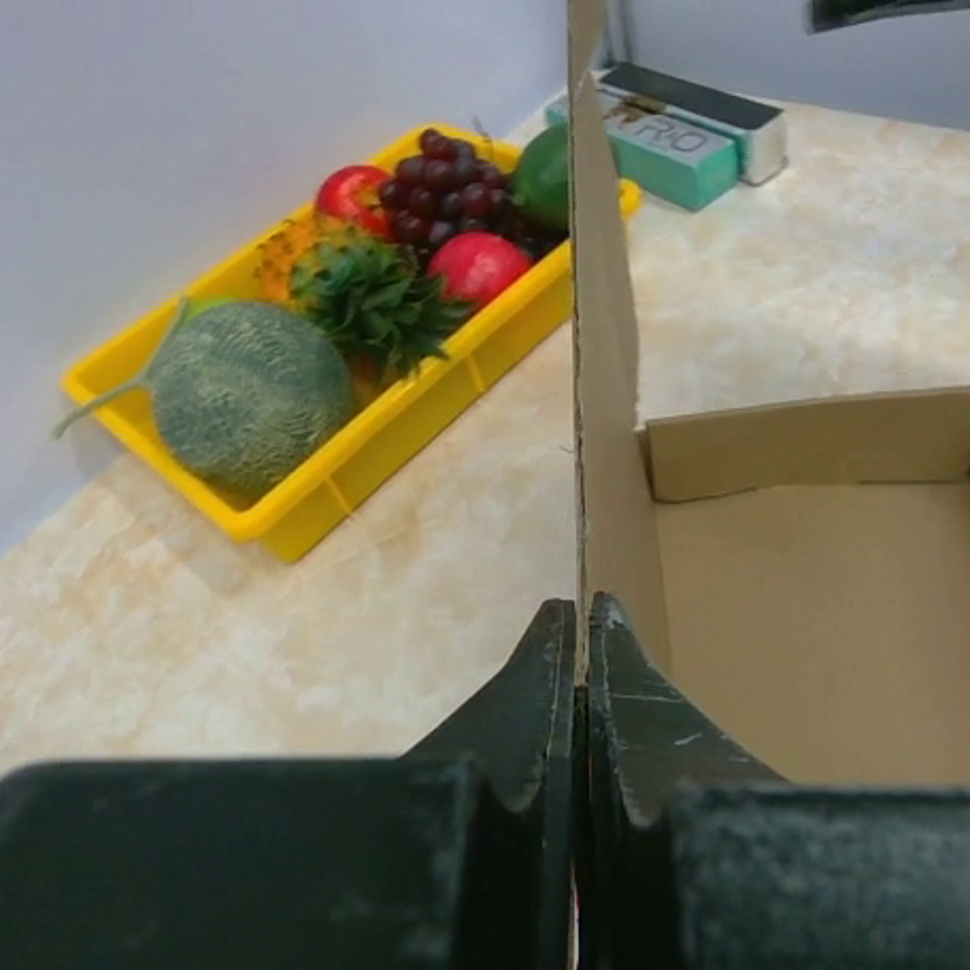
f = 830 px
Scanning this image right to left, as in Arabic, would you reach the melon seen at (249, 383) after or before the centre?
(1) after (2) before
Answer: 1
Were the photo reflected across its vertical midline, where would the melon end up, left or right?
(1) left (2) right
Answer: 2
